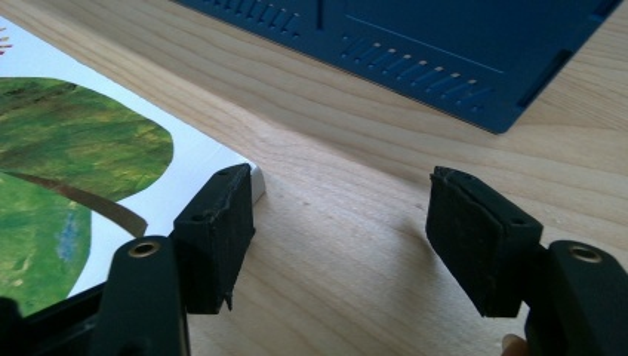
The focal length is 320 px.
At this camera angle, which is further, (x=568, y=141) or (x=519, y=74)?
(x=568, y=141)

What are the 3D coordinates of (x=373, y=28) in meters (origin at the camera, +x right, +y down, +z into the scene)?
(0.023, -0.056, 0.122)

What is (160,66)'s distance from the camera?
0.147 m

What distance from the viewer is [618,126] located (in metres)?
0.133

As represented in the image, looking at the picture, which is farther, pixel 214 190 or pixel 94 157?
pixel 94 157

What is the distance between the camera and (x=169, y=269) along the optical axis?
0.058m

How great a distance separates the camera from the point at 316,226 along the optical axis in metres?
0.112

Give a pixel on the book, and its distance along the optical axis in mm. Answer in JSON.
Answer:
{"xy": [73, 149], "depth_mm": 112}

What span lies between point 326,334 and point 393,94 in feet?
0.325

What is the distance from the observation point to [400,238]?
0.110 m

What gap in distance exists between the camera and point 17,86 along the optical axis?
0.415ft

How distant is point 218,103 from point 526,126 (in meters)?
0.130

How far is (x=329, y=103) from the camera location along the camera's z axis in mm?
138

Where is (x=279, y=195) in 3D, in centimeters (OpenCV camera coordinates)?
(-1.2, 0.6, 11.8)

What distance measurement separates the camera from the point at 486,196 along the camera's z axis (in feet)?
0.245

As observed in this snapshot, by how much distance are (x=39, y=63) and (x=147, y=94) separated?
0.045m

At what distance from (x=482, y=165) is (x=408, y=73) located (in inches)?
1.82

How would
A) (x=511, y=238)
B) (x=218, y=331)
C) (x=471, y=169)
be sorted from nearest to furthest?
(x=511, y=238), (x=218, y=331), (x=471, y=169)
